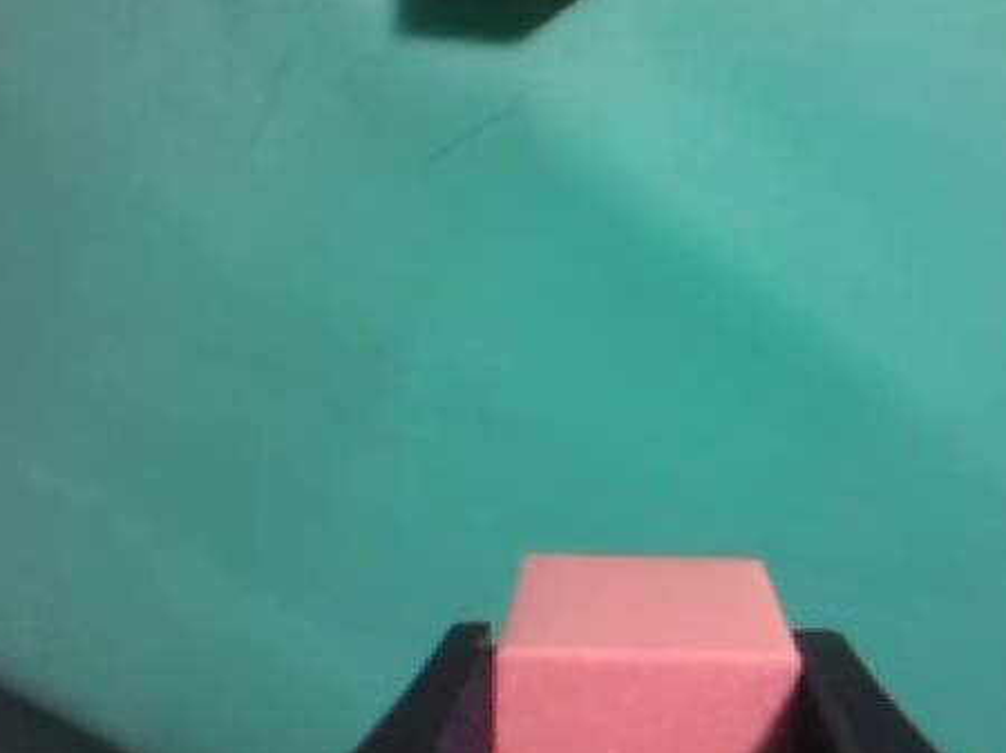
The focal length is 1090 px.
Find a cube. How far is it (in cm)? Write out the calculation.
Location: (647, 671)
Opposite edges: (495, 743), (790, 748)
Size in pixels = sqrt((790 - 495)**2 + (748 - 743)**2) = 295 px
Actual size ~ 2.9 cm
Depth = focal length * actual size / size in pixels = 1090 * 2.9 / 295 = 10.7 cm
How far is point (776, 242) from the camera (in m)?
0.251
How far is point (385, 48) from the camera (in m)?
0.262
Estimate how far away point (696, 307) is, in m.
0.255
